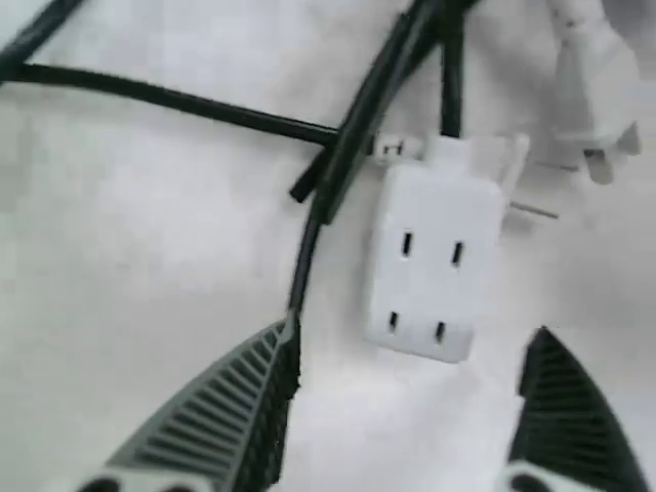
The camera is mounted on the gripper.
Does the outlet block located at (x=432, y=298) fall at a range of less than 140 millimeters from the camera? Reply YES or NO.
YES
Seen from the camera, which is farther off, the surface at (x=318, y=442) or the surface at (x=239, y=392)?
the surface at (x=318, y=442)
Would the surface at (x=481, y=58) be farther from the viewpoint than the surface at (x=608, y=381)? Reply YES or NO.
NO
Between the outlet block located at (x=432, y=298) and the surface at (x=608, y=381), how far is it? No need to be exact.
about 77 millimeters
How far does the surface at (x=171, y=24) lie from the point of view of this shot? No need to be exact.
about 118 millimeters
The surface at (x=567, y=205) is how far from the camera? No need to be exact.
about 130 millimeters
